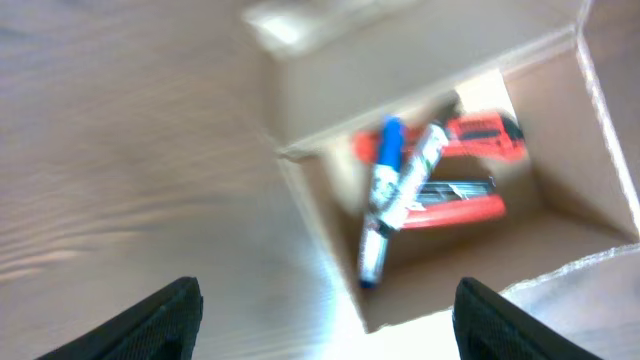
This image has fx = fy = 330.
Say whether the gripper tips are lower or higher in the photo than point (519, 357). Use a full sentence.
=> In the photo, the gripper tips appear higher than point (519, 357).
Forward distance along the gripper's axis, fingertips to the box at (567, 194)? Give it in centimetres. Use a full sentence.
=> Projected onto the approach axis, the distance from the fingertips to the box at (567, 194) comes to 15.9 cm.
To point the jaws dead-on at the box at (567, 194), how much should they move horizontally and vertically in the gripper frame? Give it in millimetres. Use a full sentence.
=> The in-plane displacement from the gripper axis to the box at (567, 194) amounts to 199 mm to the right and 53 mm down.
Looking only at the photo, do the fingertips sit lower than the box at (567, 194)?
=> Yes.
